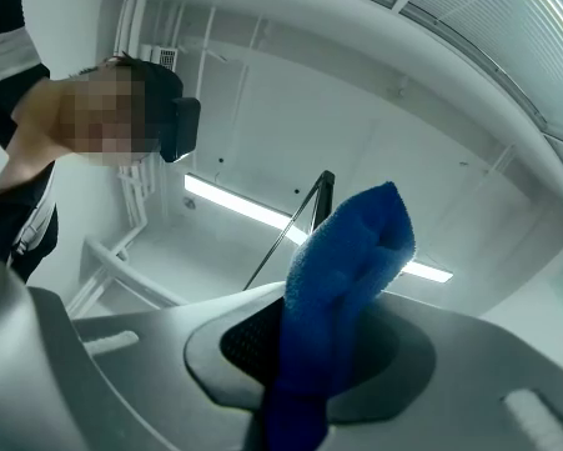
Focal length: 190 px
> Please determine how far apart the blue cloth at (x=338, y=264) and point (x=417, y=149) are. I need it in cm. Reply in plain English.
The distance is about 185 cm.
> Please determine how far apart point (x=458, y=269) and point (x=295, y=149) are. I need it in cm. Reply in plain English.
The distance is about 285 cm.
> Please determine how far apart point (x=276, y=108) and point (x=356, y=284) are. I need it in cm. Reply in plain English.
The distance is about 176 cm.
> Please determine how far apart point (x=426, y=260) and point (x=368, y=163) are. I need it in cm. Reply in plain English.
The distance is about 165 cm.
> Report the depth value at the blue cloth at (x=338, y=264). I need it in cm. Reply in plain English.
That's 8 cm.
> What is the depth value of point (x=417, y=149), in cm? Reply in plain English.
Maybe 132 cm.
